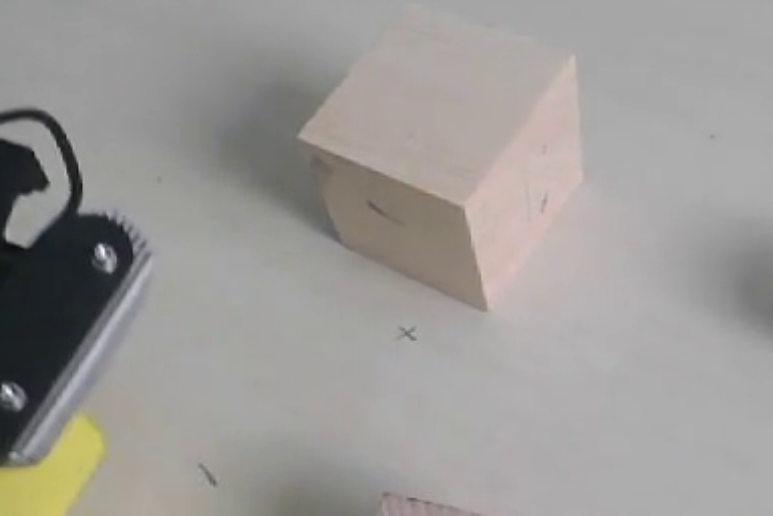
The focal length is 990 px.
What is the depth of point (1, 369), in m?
0.235
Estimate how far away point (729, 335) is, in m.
0.395
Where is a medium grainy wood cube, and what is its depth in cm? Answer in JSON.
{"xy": [443, 146], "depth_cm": 37.6}
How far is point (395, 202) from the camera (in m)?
0.395
